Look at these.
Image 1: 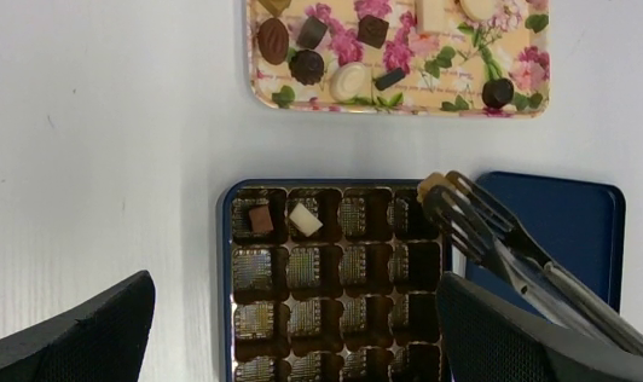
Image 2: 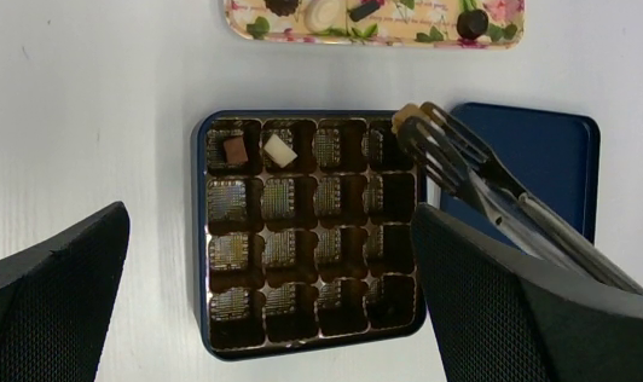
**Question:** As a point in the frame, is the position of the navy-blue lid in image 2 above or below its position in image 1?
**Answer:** Above

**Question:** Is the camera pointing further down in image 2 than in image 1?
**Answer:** Yes

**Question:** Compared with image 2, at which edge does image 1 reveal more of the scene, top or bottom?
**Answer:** Top

